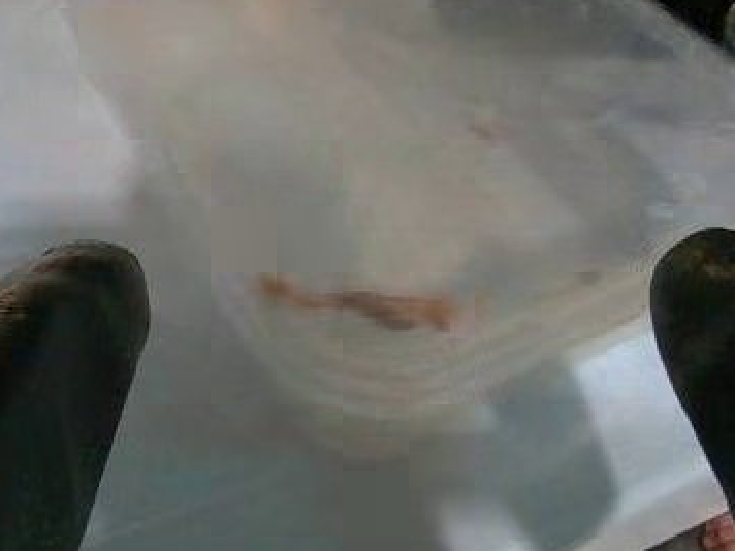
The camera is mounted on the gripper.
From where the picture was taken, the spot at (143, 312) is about 3.9 in away.
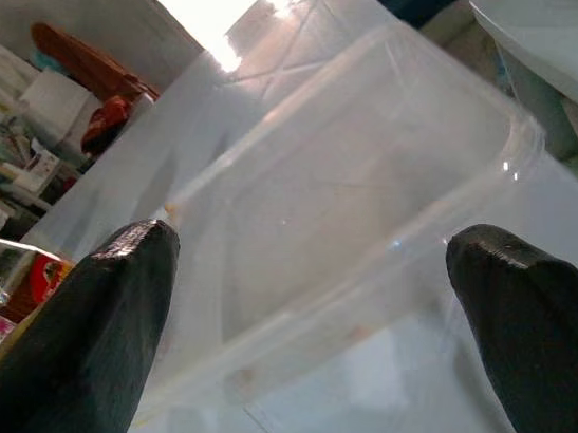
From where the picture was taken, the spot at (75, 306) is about 2.5 in away.
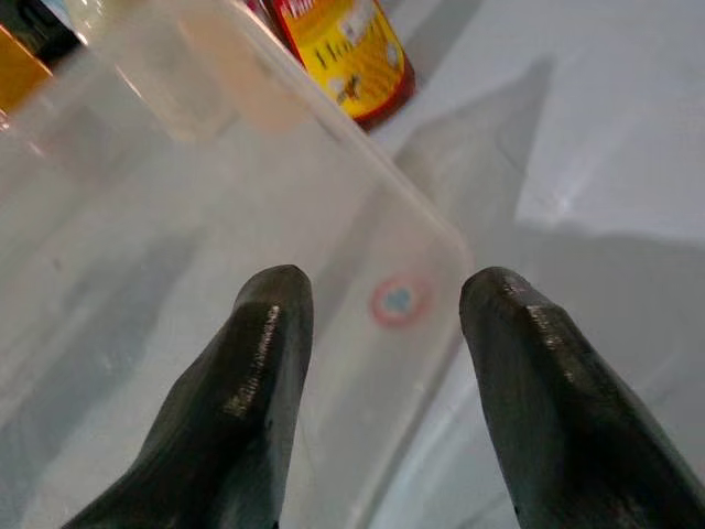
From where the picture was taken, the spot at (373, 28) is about 8.2 in away.
